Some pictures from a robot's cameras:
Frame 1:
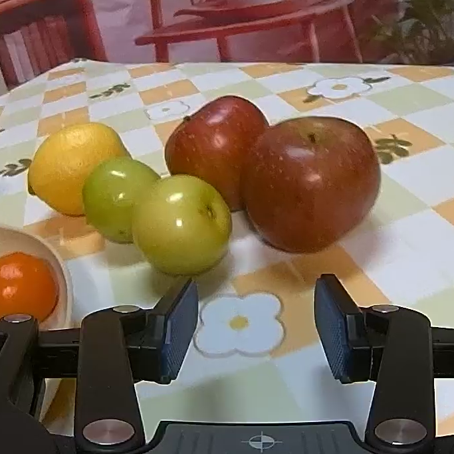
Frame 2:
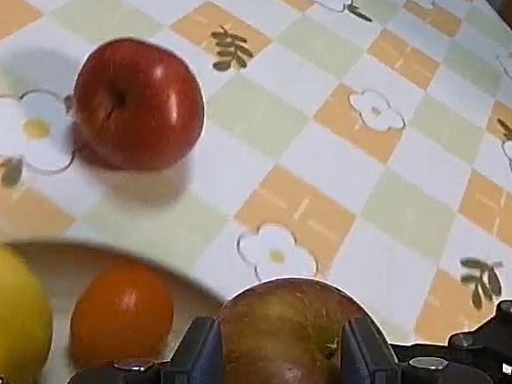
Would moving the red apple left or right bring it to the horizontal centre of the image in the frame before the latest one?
left
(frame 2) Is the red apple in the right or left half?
left
